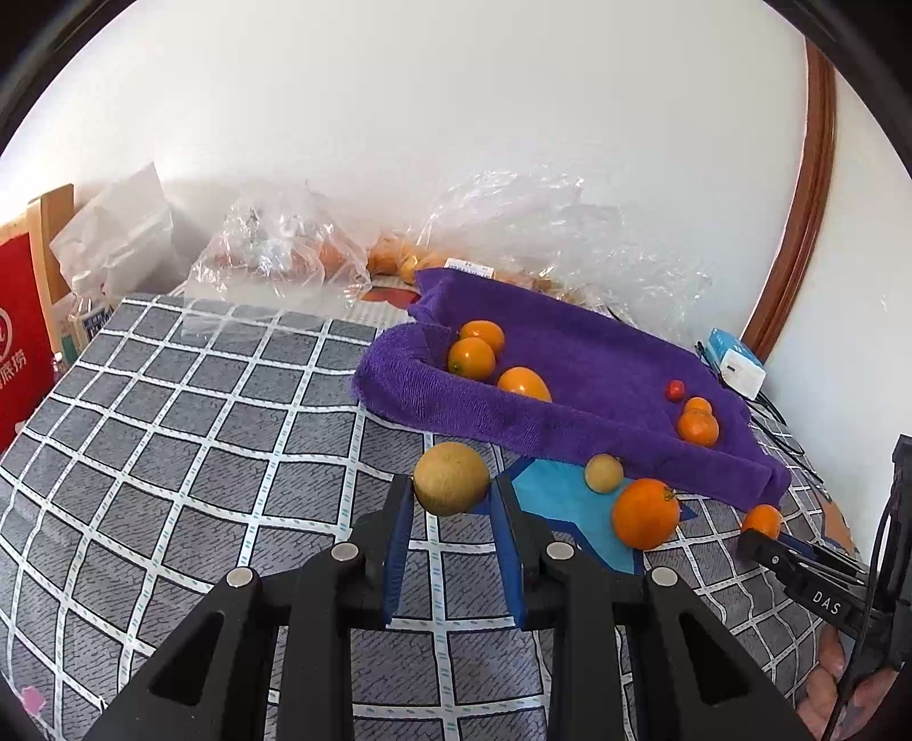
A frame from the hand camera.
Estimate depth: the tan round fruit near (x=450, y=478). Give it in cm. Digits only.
11.3
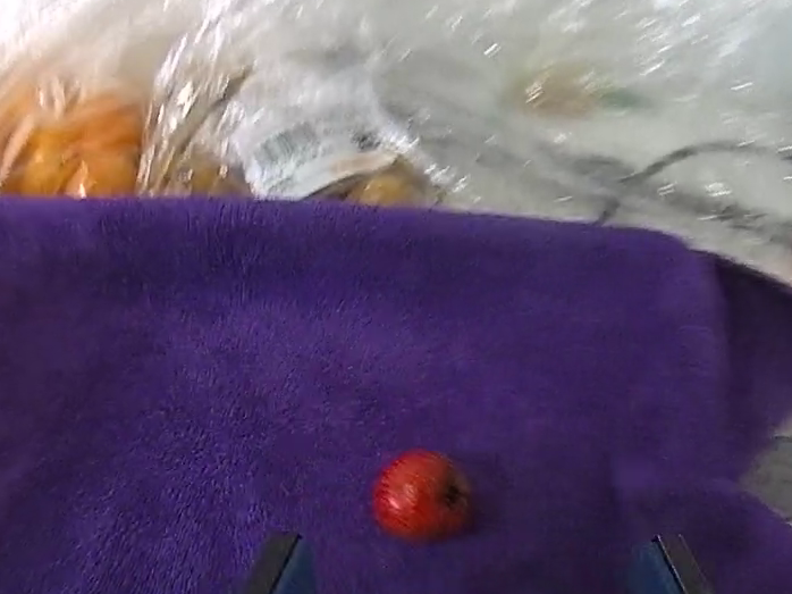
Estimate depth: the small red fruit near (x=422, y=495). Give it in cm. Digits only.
16.3
